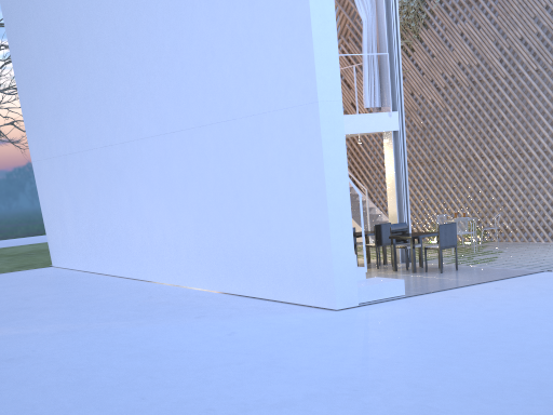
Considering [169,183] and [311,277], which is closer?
[311,277]

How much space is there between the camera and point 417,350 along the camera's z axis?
15.9ft

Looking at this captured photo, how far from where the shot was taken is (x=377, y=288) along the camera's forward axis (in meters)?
6.79

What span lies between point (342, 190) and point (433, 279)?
1555 mm

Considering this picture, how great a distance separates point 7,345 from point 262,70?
107 inches

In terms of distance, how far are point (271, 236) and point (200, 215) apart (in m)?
1.34

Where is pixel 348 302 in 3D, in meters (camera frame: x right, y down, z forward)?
(0.52, 0.66, 6.59)

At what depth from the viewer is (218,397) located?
13.9 feet

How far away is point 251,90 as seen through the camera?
732cm

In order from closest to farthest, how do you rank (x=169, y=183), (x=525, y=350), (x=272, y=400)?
(x=272, y=400)
(x=525, y=350)
(x=169, y=183)

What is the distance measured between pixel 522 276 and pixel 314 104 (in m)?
2.28

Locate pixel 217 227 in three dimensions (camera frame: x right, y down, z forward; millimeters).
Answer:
(-510, 189, 8170)

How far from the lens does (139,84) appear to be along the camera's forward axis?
929 cm

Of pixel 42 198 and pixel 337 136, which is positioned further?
pixel 42 198

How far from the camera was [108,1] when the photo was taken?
9676mm

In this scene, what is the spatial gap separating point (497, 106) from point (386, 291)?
13.7 ft

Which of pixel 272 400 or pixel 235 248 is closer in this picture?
pixel 272 400

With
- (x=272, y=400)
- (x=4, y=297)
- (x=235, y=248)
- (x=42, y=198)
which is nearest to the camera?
(x=272, y=400)

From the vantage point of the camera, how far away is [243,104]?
7461 millimetres

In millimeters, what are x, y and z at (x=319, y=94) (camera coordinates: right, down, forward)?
(295, -702, 6499)

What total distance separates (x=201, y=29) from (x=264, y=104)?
1.11 metres

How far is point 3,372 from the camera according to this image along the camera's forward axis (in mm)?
5485

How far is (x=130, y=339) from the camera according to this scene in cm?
621
